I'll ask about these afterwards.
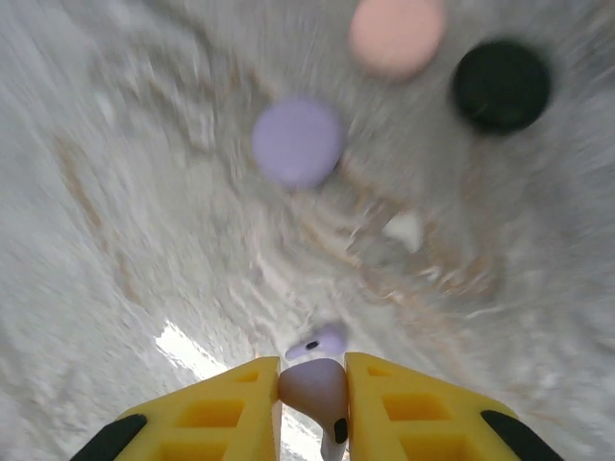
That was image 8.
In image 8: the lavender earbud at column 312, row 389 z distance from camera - 8 centimetres
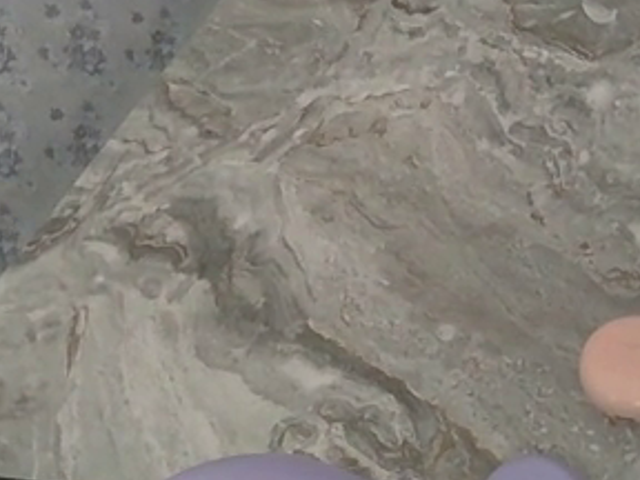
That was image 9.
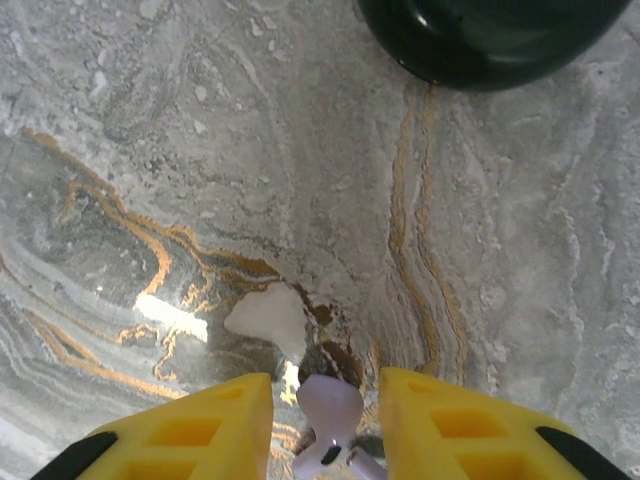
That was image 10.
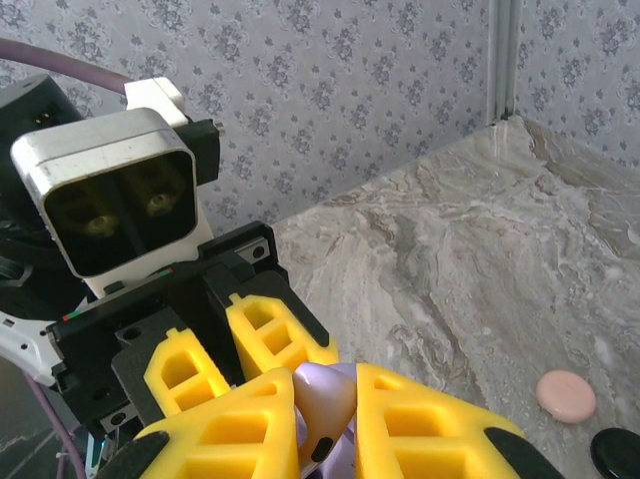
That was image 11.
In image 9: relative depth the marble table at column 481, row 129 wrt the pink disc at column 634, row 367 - 15 centimetres
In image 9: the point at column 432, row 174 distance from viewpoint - 53 centimetres
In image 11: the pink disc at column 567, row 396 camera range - 37 centimetres
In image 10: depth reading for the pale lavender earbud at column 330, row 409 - 9 centimetres
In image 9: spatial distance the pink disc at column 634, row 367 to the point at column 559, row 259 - 9 centimetres
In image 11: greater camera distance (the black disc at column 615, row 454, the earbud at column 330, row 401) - The black disc
